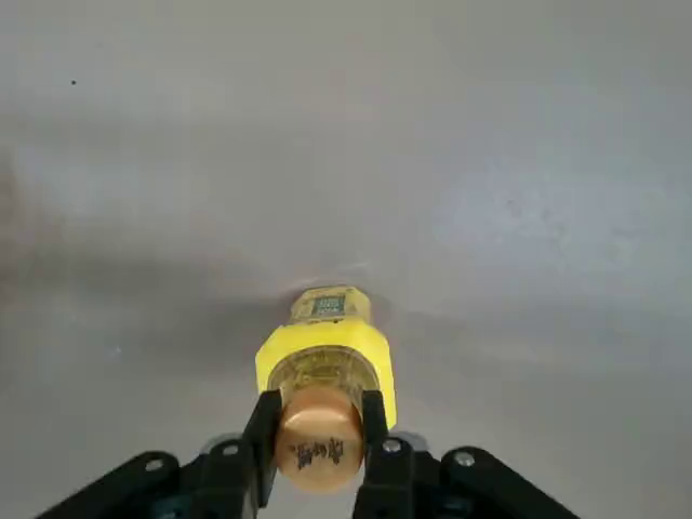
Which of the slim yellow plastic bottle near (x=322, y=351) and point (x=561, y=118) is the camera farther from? Point (x=561, y=118).
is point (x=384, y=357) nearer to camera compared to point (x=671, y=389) Yep.
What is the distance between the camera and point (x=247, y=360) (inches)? About 13.6 inches.
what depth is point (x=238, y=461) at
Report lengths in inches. About 4.1 inches.
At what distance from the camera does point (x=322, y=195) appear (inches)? About 13.4 inches.
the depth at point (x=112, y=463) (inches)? About 13.8 inches.
